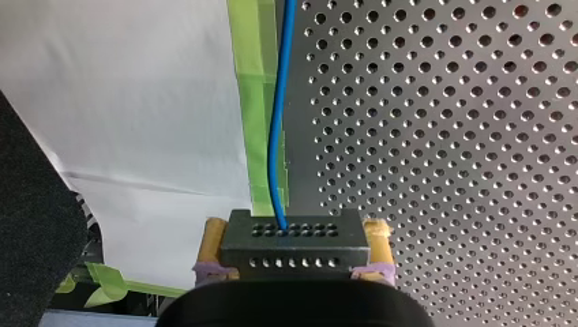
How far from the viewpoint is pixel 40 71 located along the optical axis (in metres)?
0.446

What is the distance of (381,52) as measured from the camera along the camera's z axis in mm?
325

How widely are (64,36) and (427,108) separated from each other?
350mm

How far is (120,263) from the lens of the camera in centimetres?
63.4

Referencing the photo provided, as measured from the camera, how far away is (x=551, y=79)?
30.8 centimetres

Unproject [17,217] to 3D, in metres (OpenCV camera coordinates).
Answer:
(-0.346, 0.054, 0.521)

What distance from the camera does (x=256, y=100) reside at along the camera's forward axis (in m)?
0.380

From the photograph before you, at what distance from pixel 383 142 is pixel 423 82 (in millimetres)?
68

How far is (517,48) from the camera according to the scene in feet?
0.979

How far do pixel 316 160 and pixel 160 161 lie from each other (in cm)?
19.1

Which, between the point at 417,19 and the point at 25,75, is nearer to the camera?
the point at 417,19

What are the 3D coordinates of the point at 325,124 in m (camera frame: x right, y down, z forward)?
(0.032, -0.046, 0.378)

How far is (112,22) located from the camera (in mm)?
378

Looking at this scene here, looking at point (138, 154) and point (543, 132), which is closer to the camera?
point (543, 132)

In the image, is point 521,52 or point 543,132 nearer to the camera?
point 521,52

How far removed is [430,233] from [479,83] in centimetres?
17.1

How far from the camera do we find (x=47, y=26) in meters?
0.402

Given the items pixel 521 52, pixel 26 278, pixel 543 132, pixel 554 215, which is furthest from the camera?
pixel 26 278

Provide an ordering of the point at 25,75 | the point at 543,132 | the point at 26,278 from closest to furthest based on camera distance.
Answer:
the point at 543,132
the point at 25,75
the point at 26,278

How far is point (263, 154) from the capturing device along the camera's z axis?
1.370 feet

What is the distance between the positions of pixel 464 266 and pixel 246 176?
25.3 cm

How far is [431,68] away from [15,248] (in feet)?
1.704

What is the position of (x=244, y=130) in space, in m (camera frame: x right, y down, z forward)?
(-0.045, -0.044, 0.405)
